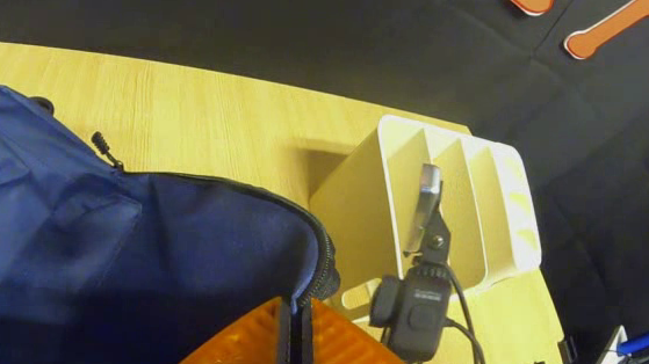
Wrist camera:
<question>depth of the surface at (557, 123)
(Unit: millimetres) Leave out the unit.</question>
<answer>823</answer>
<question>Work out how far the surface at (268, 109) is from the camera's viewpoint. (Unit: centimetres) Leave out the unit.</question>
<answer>58.9</answer>
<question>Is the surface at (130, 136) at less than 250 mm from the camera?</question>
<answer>No.</answer>
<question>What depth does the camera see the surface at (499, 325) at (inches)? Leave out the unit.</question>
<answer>23.1</answer>
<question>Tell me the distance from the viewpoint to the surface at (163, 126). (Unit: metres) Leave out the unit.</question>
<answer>0.470</answer>
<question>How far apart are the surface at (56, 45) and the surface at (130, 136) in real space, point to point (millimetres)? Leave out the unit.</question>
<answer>221</answer>
